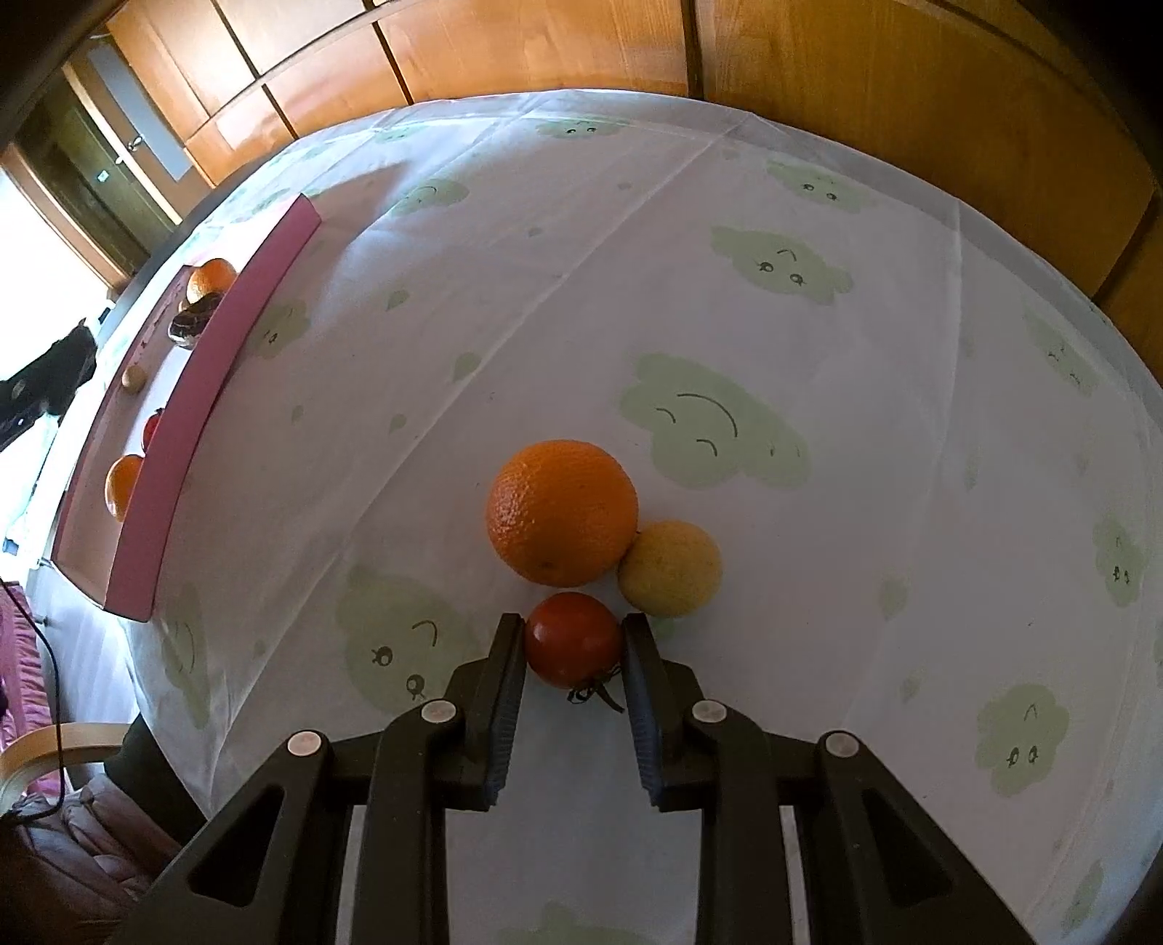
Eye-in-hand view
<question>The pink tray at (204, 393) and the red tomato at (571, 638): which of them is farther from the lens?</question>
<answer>The pink tray is deeper.</answer>
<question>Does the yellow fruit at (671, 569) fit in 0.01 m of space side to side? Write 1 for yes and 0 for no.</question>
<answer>0</answer>
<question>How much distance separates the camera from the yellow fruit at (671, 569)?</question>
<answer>I'd estimate 0.109 m.</answer>
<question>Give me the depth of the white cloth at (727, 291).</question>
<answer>It's 0.161 m away.</answer>
